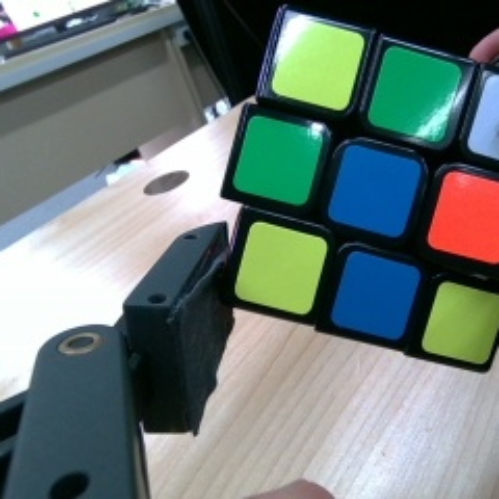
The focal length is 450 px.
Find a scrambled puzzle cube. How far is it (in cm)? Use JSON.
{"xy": [379, 181], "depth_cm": 8.2}
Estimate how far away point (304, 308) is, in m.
0.087
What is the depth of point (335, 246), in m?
0.085
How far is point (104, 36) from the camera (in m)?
1.479
